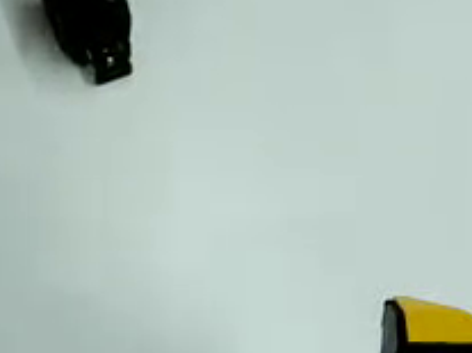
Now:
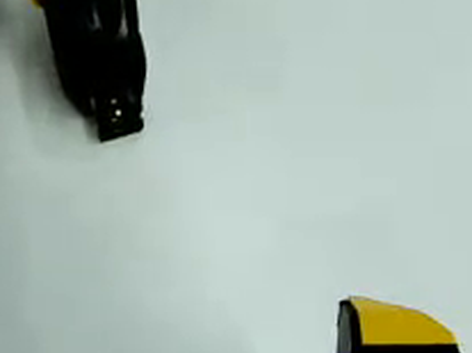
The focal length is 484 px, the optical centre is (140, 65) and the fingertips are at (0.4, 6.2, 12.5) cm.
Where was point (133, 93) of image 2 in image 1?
[121, 43]
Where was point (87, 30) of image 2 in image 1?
out of view
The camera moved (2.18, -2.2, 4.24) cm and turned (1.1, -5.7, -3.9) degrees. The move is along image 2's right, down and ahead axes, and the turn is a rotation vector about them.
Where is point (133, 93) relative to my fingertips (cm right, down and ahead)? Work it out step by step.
Same point in image 1: (121, 43)
Lens distortion: small
With the camera's turn undone = (121, 43) rotated by (-1.1, 5.7, 3.9) degrees = (170, 53)
Disparity in y = 53 - 93 = -40 px
Pixels from centre = 53 - 65 = -12 px
Depth = (focal length * move down - pixels from centre * move ahead) / disparity = (484 * (-2.2) - (-12) * 4.24) / (-40) = (-1064.8 - (-50.88)) / (-40) = -1013.92 / (-40) = 25.3 cm
Right of the camera = (x - centre x) * depth / focal length = (133 - 140) * 25.3 / 484 = -0.4 cm
Down from the camera = (y - centre y) * depth / focal length = (93 - 65) * 25.3 / 484 = 1.5 cm
Offset = (right, down, depth) - fingertips = (-0.4, 1.5, 25.3) - (0.4, 6.2, 12.5) = (-0.8, -4.7, 12.8) cm
Between the fingers? no
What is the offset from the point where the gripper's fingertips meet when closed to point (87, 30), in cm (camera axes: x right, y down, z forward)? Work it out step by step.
Same point in image 1: out of view, so can't triangulate
Depth ~ 22.7 cm
Right of the camera = (x - centre x) * depth / focal length = (87 - 140) * 22.7 / 484 = -2.5 cm
Down from the camera = (y - centre y) * depth / focal length = (30 - 65) * 22.7 / 484 = -1.6 cm
Offset = (right, down, depth) - fingertips = (-2.5, -1.6, 22.7) - (0.4, 6.2, 12.5) = (-2.9, -7.8, 10.2) cm
Between the fingers? no
